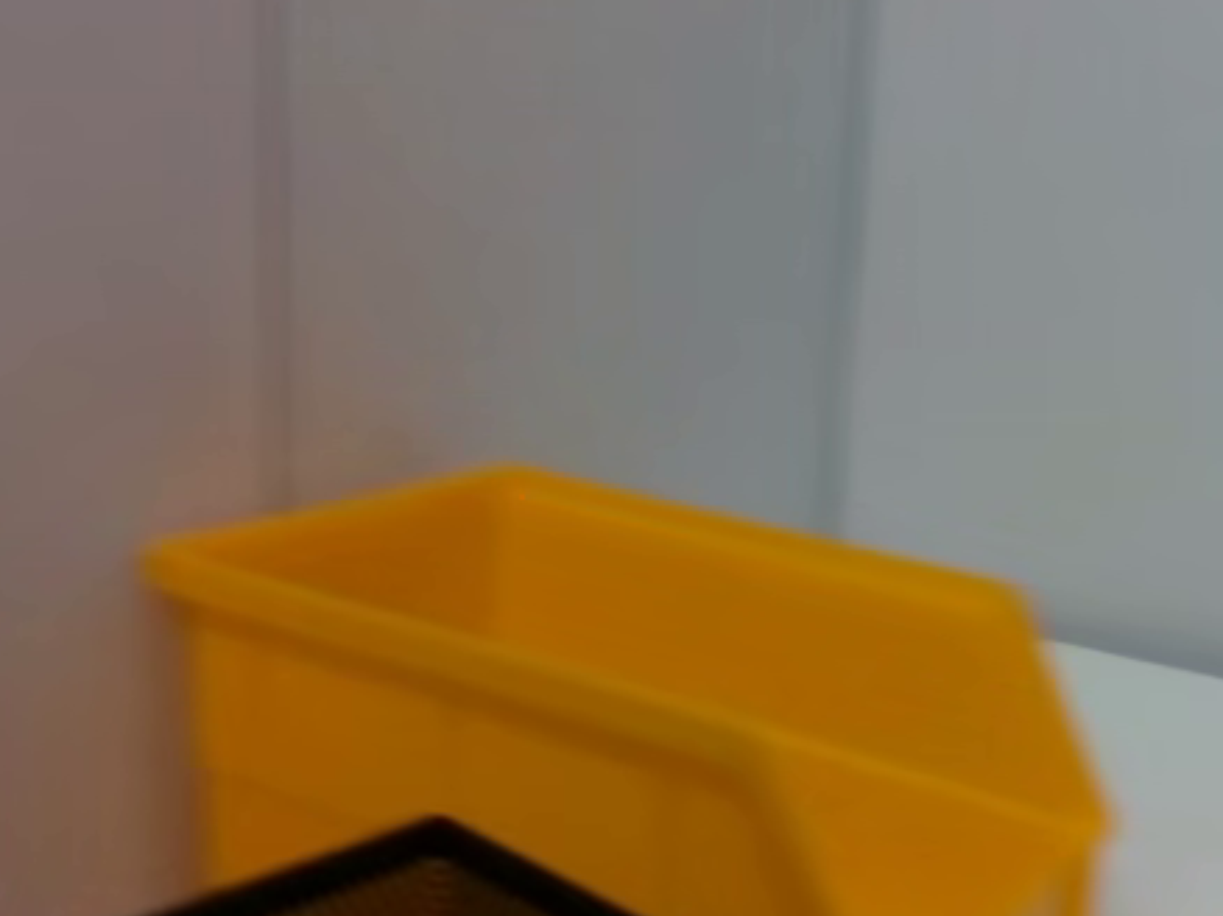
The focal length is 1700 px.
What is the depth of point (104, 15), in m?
0.400
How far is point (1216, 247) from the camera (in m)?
0.780
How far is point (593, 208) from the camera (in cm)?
60.8
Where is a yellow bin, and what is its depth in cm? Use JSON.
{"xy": [562, 707], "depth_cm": 37.9}
